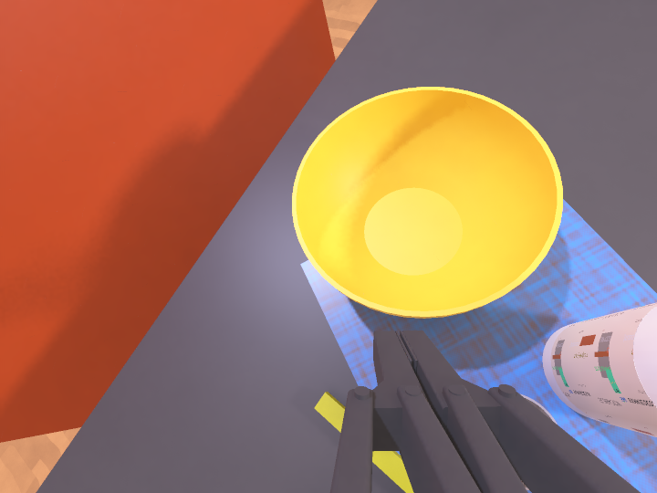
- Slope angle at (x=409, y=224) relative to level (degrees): 0
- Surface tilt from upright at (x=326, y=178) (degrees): 24
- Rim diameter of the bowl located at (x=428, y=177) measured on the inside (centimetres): 18
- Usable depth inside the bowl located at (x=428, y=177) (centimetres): 8
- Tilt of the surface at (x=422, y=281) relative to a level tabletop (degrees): 41
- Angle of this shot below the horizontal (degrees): 66
